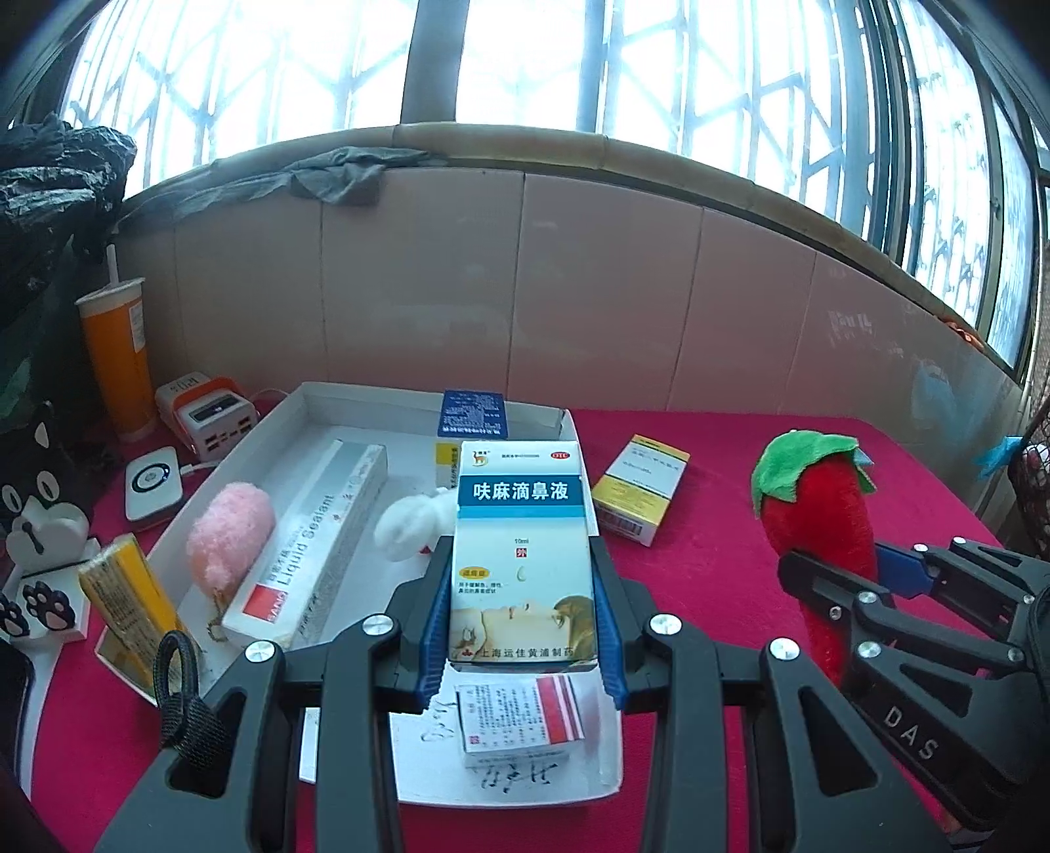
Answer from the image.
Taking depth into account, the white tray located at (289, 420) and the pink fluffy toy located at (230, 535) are 18 cm apart.
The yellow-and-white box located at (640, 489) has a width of 6 cm.
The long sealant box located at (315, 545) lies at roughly 20 cm from the camera.
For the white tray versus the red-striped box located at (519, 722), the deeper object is the white tray.
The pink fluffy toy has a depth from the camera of 16 cm.
